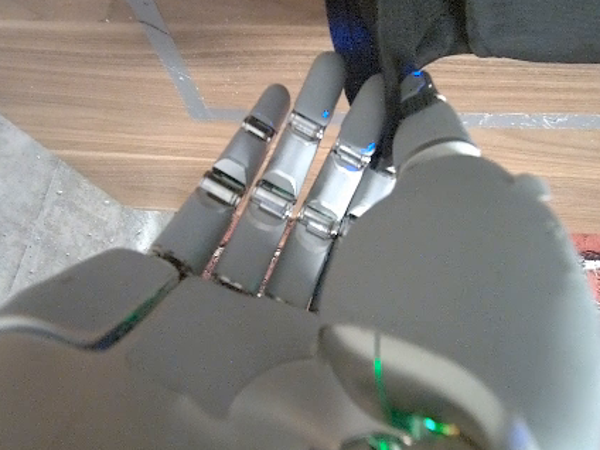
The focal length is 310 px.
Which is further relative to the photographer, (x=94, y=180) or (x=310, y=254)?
(x=94, y=180)

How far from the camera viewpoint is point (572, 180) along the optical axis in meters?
0.364

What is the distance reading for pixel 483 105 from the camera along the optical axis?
0.270m

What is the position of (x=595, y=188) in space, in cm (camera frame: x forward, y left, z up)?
(37.7, -36.3, 4.1)

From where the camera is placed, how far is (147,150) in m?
0.379

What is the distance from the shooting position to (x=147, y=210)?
552mm

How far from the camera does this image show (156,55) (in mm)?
253

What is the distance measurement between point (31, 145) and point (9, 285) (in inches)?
5.95

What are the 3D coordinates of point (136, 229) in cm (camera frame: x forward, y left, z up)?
(57.3, 29.3, -0.8)

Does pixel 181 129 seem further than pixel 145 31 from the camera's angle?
Yes

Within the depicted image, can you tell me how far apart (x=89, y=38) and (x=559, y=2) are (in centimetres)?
31.7

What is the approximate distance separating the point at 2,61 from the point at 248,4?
228mm

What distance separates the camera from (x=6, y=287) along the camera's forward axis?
359mm

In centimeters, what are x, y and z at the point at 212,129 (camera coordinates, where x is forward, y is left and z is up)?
(33.3, 9.1, 9.3)

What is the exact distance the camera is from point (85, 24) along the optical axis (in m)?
0.233

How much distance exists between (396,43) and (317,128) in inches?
1.56

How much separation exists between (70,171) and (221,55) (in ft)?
1.037

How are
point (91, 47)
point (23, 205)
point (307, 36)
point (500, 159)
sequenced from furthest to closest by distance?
point (23, 205), point (500, 159), point (91, 47), point (307, 36)

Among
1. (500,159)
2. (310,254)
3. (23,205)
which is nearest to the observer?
(310,254)

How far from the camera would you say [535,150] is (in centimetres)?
31.9

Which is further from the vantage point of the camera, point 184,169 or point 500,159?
point 184,169

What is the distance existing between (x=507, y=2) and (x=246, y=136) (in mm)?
174

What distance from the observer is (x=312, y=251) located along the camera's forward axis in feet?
0.359
